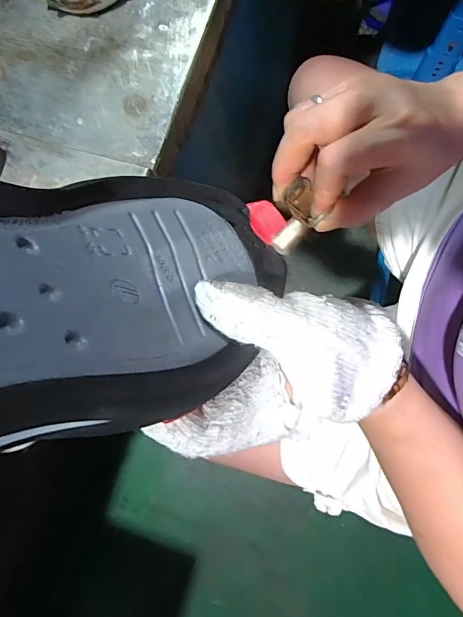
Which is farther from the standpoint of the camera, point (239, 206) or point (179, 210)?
point (239, 206)

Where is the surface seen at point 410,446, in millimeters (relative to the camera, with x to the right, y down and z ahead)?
(107, 73, 260)

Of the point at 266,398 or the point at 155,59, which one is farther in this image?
the point at 155,59

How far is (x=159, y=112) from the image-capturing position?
34.9cm

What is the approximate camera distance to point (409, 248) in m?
0.445

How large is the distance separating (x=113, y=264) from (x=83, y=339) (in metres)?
0.049

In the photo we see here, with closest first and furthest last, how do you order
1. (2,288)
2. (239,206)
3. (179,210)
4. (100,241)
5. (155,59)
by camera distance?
(2,288) → (100,241) → (179,210) → (239,206) → (155,59)

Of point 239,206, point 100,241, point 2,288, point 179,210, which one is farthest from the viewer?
point 239,206

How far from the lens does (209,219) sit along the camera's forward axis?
0.258 m

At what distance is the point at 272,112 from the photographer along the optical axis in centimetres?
69.7

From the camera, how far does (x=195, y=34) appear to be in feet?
1.128

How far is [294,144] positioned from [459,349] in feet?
0.558

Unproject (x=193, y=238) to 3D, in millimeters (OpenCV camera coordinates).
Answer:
(-20, -45, 242)

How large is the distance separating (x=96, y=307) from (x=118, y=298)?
0.045 ft

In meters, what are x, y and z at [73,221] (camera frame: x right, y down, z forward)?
(-0.069, -0.043, 0.190)

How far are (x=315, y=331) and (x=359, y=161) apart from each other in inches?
3.38

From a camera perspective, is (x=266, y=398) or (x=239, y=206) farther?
(x=239, y=206)

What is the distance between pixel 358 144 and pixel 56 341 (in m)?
0.152

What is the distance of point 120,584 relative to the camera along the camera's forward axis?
1.120 metres

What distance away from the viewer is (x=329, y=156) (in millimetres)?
194

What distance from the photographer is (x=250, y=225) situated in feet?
0.909

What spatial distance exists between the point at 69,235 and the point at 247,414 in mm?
109

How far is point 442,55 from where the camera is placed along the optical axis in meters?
0.612
